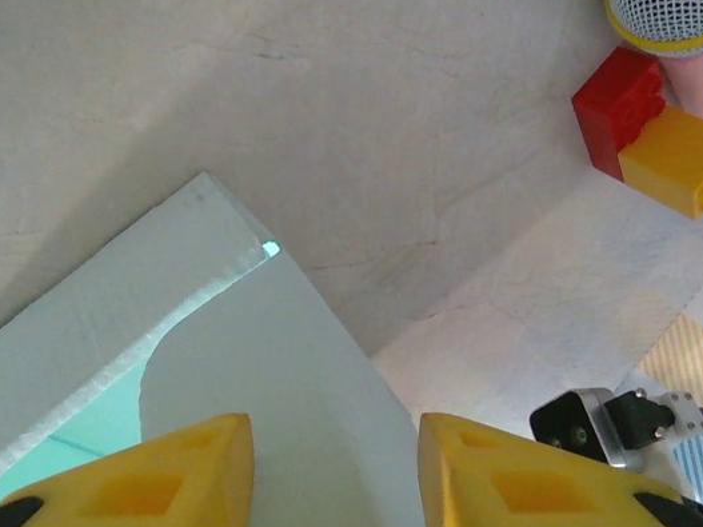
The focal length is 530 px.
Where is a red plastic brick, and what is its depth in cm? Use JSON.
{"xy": [619, 107], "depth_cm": 22.7}
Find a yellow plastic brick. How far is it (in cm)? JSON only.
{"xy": [684, 160], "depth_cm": 23.0}
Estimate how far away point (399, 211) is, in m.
0.22
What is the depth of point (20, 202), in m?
0.13
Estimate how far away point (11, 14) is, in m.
0.11
